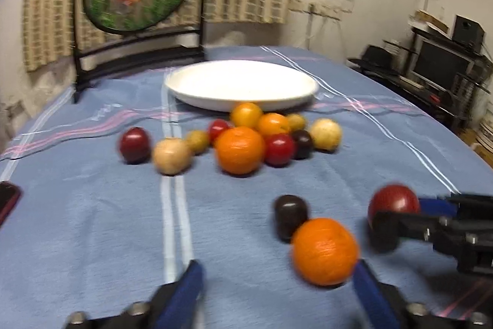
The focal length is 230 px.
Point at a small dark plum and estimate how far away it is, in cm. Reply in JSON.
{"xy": [290, 215], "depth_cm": 16.2}
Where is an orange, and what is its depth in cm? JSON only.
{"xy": [324, 251], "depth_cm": 13.2}
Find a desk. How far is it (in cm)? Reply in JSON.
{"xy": [87, 224], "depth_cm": 15.0}
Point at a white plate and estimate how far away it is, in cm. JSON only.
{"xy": [241, 83], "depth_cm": 40.0}
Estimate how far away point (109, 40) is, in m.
0.657
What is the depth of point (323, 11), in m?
1.030
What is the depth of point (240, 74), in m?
0.426
